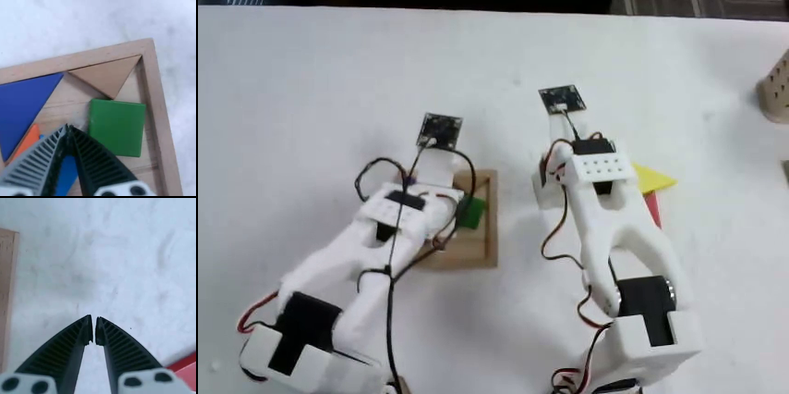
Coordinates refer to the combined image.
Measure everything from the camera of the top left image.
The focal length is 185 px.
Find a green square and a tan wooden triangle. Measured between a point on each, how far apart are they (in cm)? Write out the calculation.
Green square: at (117, 126), depth: about 10.9 cm
Tan wooden triangle: at (105, 77), depth: about 10.6 cm
Gap in the image plane: about 2.9 cm
Depth gap = 10.9 - 10.6 = 0.3 cm
Distance = sqrt(gap in the image plane^2 + depth gap^2) = sqrt(2.9^2 + 0.3^2) = 2.9 cm
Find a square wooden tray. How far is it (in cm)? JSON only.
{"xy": [154, 94], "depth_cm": 11.0}
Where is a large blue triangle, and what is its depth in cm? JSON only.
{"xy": [17, 105], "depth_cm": 10.5}
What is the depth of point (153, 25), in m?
0.115
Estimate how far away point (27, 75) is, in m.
0.105
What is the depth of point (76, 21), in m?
0.114
